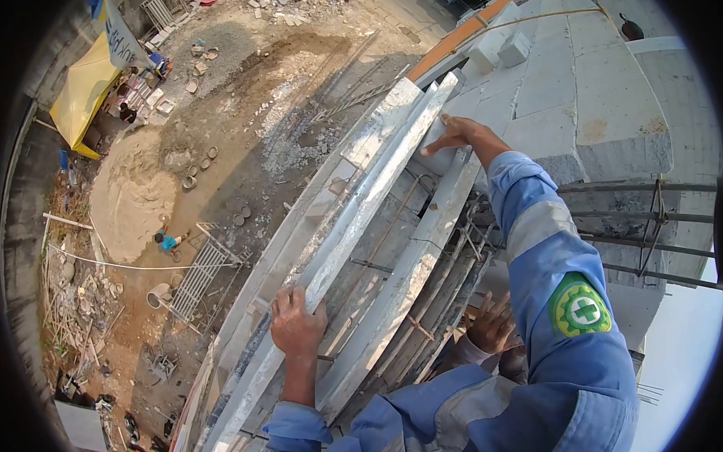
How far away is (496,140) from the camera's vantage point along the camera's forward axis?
0.336 meters

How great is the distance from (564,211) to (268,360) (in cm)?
53.9

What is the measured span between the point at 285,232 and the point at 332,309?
2.651 m

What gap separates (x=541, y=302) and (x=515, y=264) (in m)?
0.058

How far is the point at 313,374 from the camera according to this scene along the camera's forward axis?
36.7 cm

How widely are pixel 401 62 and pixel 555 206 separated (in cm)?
736.4

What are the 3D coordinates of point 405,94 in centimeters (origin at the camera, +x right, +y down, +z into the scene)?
(11.8, -35.4, 57.0)

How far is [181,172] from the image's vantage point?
4.252 m

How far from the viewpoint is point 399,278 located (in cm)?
47.4

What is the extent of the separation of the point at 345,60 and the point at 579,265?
6941 millimetres

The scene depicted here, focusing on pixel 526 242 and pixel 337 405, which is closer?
pixel 526 242

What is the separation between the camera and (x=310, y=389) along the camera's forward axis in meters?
0.345

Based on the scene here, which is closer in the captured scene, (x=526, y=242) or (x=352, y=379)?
(x=526, y=242)

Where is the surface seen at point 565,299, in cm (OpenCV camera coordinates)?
(17.1, 6.0, 14.0)

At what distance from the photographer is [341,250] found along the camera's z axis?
0.450m

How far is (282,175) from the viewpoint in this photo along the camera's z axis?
547.6 cm

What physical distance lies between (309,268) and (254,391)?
31.1cm

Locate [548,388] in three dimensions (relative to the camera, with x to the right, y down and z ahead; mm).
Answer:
(129, 111, 97)

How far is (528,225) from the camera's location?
0.685 ft

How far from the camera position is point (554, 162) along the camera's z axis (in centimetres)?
30.4
